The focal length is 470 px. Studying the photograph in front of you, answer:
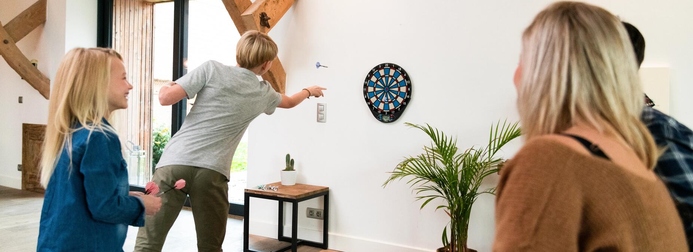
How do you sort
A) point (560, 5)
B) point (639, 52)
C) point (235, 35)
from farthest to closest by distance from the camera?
1. point (235, 35)
2. point (639, 52)
3. point (560, 5)

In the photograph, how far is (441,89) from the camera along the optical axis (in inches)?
122

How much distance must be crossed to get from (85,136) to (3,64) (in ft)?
19.1

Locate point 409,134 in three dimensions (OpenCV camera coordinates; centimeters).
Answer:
(43, 6, 322)

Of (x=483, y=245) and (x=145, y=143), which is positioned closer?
(x=483, y=245)

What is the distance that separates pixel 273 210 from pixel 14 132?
4.07 meters

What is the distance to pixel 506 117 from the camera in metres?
2.90

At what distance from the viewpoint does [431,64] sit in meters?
3.14

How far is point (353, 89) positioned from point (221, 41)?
189cm

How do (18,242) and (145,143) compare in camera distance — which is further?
(145,143)

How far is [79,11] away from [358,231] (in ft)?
13.5

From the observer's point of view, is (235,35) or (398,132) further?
(235,35)

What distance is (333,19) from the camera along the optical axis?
3504mm

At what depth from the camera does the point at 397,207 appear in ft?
10.7

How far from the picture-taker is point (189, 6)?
4.72 m

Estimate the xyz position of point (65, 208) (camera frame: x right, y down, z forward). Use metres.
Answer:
(-0.78, 0.23, 1.30)

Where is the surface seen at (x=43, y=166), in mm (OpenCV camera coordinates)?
(-885, 118, 1370)

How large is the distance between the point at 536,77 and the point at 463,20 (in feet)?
7.83

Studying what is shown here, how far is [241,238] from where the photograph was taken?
3.68 metres

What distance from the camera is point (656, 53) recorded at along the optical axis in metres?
2.57

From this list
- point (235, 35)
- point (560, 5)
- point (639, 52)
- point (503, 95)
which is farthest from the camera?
point (235, 35)

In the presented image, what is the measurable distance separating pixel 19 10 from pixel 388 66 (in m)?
4.96

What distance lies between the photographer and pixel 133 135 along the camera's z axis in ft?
17.5
